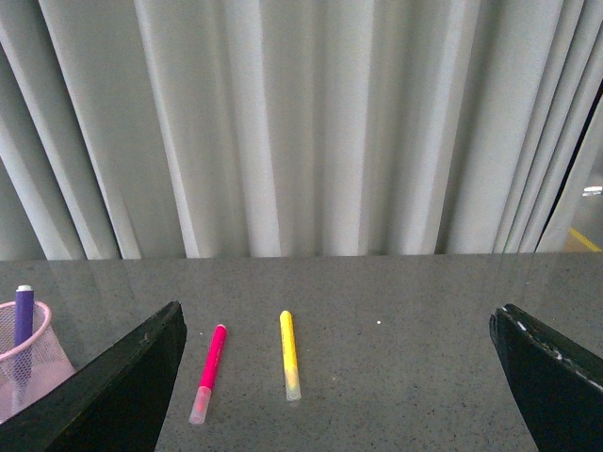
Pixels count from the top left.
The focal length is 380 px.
Q: lateral offset of the pink pen from the end effector's fingertips.
A) right: 113 mm B) left: 113 mm
B
wrist view, fingers at the pink pen, up or down?
A) down B) up
A
How far past the fingertips, in the pointing direction, is the pink pen?
A) 432 mm B) 213 mm
B
